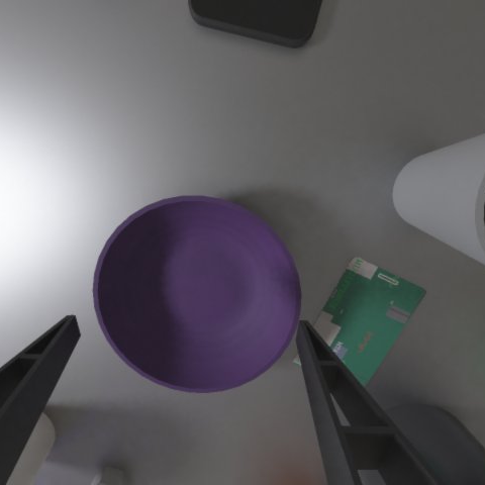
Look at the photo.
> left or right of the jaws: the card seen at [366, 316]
Looks like right.
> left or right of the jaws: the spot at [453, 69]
Looks like right.
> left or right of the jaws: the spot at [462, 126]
Looks like right.
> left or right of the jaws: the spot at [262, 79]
Looks like right.
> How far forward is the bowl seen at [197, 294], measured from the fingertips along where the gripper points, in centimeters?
Still 6.8 cm.
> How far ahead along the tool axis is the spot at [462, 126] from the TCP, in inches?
The spot at [462, 126]: 3.7 in.
